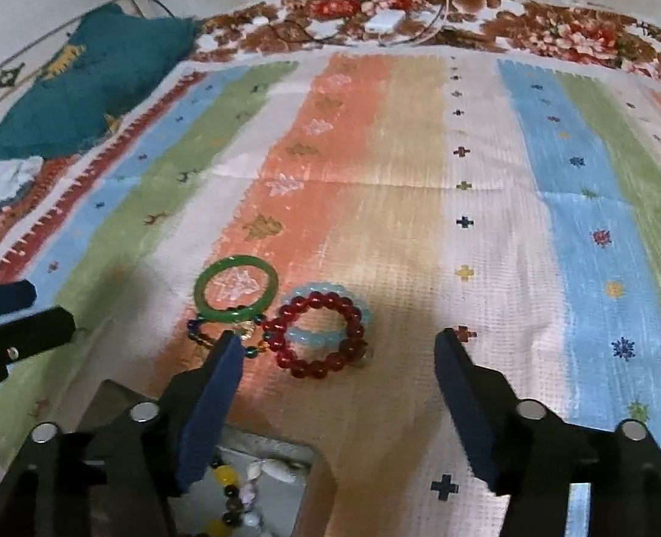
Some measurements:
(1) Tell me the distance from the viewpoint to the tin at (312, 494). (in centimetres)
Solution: 14.8
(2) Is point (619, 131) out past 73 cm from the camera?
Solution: no
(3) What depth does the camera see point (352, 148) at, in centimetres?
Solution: 43.3
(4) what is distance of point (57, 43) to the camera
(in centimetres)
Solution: 69.9
